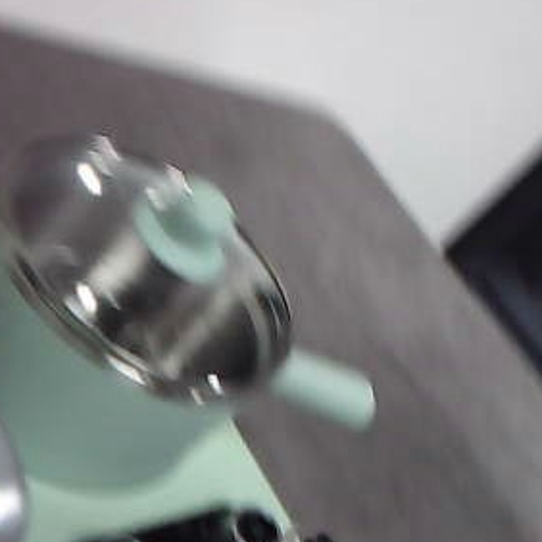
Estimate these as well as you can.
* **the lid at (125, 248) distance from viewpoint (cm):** 41.1
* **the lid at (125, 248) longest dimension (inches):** 5.8
